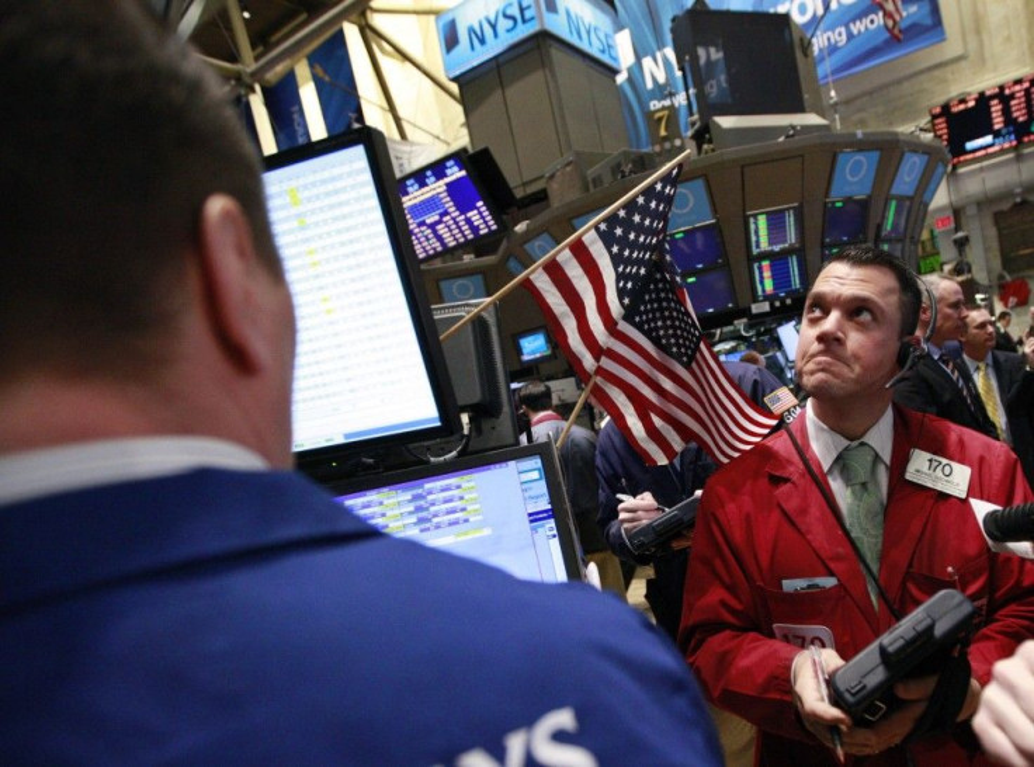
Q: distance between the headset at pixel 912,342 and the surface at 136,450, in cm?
Approximately 128.0 centimeters

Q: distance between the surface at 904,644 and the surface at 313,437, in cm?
Approximately 75.7 centimeters

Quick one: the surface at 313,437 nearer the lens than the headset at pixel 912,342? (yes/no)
Yes

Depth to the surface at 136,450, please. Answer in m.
Approximately 0.579 meters

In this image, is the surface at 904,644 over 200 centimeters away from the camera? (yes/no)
No

